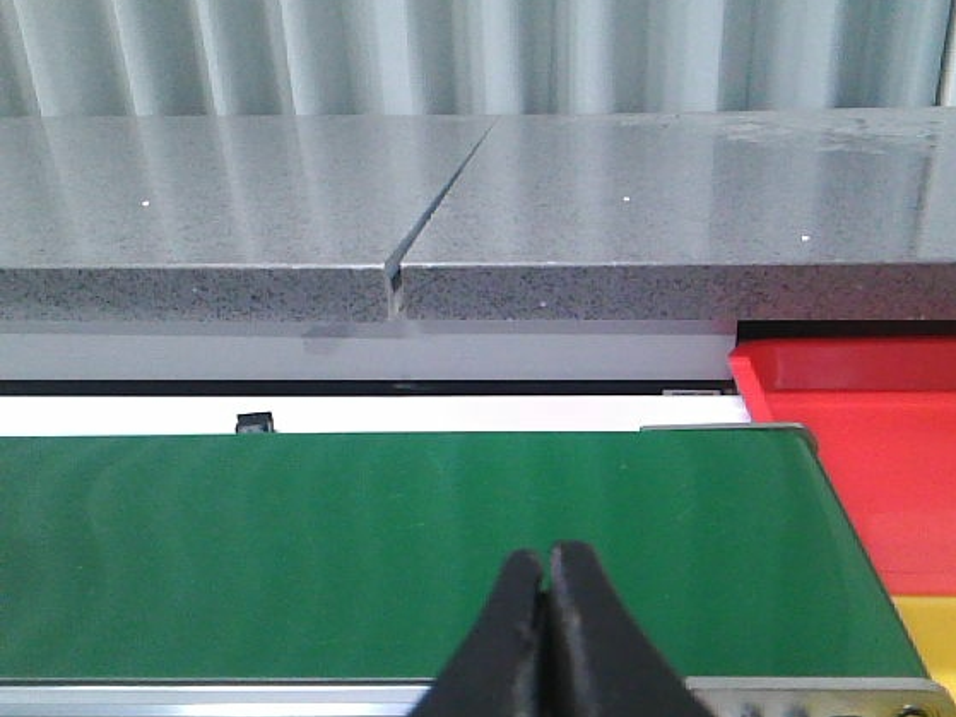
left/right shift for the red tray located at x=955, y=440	Right: 23.6 centimeters
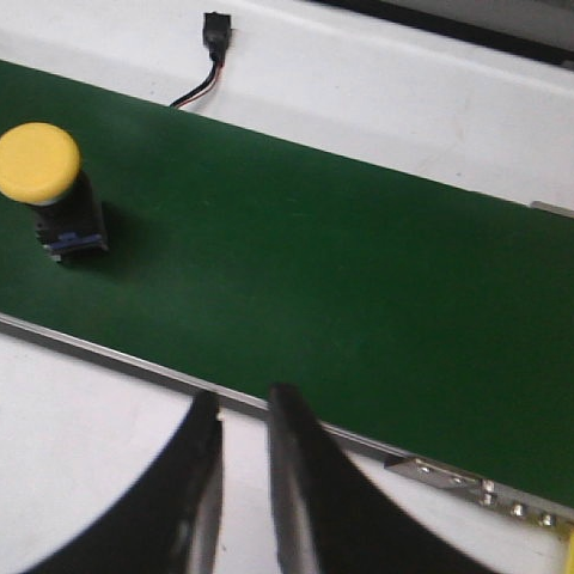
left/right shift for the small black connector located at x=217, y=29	Left: 2.4 centimeters
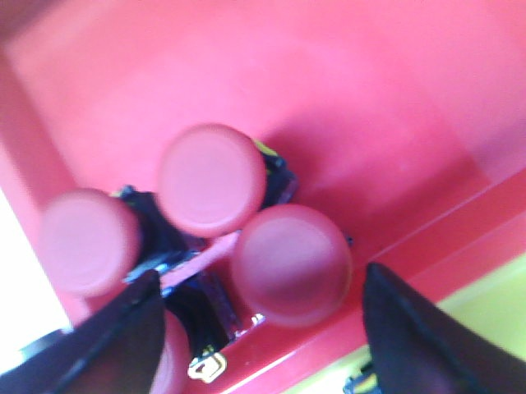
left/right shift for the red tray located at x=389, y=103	Right: 5.9 centimeters
